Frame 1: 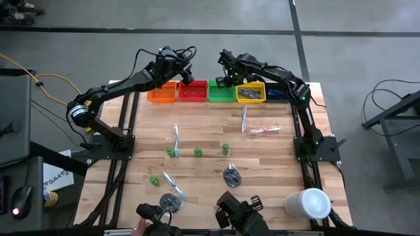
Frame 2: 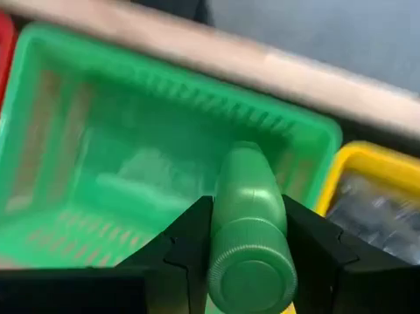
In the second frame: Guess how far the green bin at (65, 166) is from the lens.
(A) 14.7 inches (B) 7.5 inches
B
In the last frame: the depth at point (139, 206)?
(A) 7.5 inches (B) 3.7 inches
A
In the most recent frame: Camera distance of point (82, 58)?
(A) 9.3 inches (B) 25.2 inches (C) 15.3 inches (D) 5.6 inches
D
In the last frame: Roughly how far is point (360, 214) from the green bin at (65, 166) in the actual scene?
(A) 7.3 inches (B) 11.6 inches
A
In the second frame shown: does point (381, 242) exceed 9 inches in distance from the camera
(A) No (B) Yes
A
